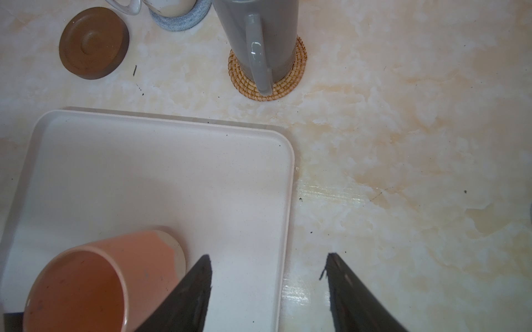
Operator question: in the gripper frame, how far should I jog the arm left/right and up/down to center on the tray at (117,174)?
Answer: left by 8.1 in / down by 1.9 in
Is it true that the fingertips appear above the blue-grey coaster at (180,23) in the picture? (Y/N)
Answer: N
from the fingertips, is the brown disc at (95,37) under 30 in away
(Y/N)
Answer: Y
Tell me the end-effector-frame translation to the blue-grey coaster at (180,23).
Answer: left by 5.0 in / up by 5.1 in / forward by 10.8 in
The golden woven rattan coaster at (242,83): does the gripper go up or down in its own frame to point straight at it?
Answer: up
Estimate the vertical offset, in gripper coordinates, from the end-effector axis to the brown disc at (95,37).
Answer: up by 4.5 in
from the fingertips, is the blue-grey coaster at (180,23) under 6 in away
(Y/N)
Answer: N
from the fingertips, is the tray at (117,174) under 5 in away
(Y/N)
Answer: N
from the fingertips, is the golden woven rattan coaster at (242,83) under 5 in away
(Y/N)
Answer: N
